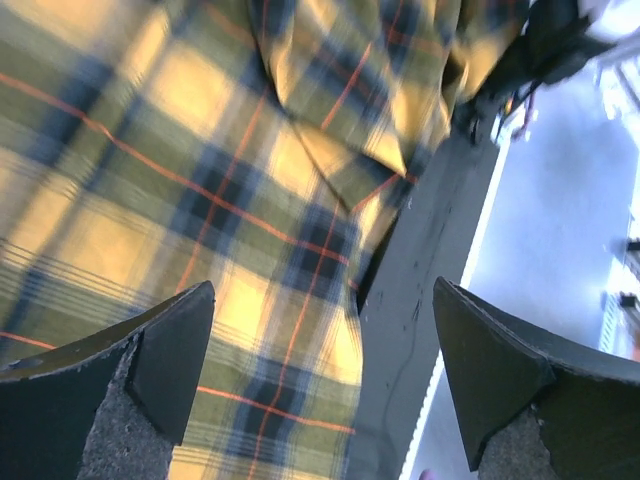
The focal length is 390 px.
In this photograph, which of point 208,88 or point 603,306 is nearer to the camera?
point 208,88

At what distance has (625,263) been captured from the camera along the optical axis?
70.5 cm

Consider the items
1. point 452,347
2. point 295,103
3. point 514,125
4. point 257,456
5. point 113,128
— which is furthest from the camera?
point 514,125

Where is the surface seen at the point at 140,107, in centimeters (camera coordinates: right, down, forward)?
(-13.0, -9.4, 27.3)

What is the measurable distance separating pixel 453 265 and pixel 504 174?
166mm

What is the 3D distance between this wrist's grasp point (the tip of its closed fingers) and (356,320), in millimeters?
222

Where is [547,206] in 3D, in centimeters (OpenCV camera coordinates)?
(32.7, -5.1, 57.3)

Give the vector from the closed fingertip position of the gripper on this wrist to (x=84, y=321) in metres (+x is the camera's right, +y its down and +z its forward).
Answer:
(-0.151, 0.032, 0.096)

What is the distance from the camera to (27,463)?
0.061 metres

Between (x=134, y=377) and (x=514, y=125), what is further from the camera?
(x=514, y=125)

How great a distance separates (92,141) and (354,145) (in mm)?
197

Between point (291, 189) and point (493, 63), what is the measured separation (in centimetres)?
30.3

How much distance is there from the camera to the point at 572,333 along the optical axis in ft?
1.917

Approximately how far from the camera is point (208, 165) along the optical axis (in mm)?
299

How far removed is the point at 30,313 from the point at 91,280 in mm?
36

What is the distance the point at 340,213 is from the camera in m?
0.350

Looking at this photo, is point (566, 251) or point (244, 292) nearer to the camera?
point (244, 292)

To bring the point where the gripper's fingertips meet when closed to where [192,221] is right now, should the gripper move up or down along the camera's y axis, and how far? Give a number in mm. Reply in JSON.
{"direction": "up", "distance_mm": 33}

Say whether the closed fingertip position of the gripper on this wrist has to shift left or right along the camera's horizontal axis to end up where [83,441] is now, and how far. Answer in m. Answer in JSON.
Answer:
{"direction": "left", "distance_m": 0.042}

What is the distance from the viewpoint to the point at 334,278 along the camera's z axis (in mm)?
328

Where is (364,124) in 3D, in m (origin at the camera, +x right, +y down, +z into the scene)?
(0.034, -0.102, 0.343)

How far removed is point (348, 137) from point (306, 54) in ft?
0.258

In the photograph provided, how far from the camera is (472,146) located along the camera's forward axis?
0.484 m

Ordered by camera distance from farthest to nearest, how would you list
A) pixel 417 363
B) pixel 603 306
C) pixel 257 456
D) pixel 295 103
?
pixel 603 306, pixel 417 363, pixel 295 103, pixel 257 456

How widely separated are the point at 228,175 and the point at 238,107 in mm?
57

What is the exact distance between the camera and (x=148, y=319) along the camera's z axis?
4.05 inches

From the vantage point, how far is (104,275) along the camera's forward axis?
25.4 centimetres
